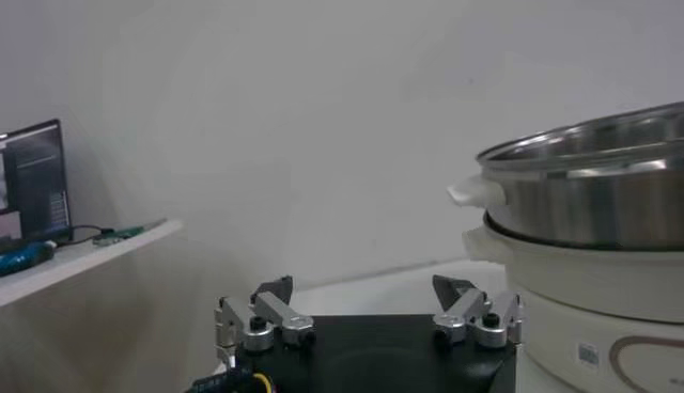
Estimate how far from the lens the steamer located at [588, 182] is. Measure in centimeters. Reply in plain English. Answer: 25.3 centimeters from the camera.
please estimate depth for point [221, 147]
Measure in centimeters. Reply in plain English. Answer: Close to 72.5 centimeters.
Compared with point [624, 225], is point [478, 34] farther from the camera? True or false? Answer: True.
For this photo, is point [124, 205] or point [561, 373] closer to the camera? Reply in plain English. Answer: Closer: point [561, 373]
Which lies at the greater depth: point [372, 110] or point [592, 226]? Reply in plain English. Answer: Point [372, 110] is more distant.
